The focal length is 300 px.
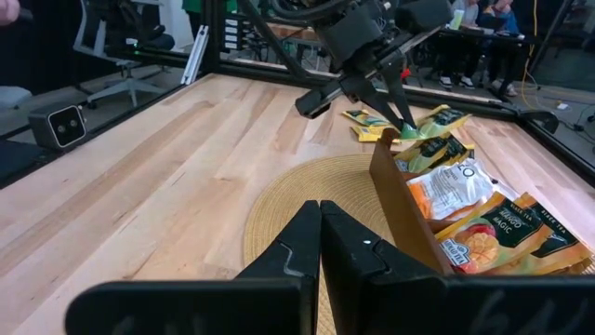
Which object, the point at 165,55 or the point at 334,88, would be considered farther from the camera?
the point at 165,55

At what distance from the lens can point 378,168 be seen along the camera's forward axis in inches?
14.56

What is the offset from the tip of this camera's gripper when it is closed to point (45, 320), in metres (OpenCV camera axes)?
(-0.183, 0.087, 0.096)

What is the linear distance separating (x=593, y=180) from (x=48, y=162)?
29.28 inches

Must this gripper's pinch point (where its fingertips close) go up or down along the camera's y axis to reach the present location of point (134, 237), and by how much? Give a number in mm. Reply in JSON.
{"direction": "down", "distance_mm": 46}

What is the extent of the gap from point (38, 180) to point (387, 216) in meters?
0.381

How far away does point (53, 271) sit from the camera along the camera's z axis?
23.7 centimetres

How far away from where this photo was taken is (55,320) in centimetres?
20.6

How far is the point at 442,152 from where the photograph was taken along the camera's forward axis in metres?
0.310

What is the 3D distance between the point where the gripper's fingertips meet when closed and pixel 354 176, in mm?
300

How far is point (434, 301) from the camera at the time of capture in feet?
0.117

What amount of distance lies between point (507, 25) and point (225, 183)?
3.949 m

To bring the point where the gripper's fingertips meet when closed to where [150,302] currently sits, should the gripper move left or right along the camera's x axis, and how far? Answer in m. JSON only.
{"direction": "left", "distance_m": 0.028}

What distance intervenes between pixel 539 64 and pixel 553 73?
7.87 inches

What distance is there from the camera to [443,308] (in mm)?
36

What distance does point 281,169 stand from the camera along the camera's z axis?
398mm

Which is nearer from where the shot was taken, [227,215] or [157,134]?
[227,215]

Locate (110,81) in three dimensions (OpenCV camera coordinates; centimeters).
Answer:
(-180.5, -82.5, 290.2)

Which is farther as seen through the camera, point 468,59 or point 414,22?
point 468,59

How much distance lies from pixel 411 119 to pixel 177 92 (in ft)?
1.546

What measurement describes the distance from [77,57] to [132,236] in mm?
3067

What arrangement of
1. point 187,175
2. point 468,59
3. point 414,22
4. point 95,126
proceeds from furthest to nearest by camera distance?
point 468,59 → point 95,126 → point 187,175 → point 414,22

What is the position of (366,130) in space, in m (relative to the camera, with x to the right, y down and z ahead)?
(0.122, -0.063, 0.527)

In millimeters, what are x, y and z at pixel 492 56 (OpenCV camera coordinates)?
(2192, -1237, 3355)

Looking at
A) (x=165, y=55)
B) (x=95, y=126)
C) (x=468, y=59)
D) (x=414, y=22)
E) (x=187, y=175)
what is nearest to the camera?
(x=414, y=22)

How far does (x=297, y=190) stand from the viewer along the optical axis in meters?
0.362

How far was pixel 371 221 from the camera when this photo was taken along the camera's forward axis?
32.5cm
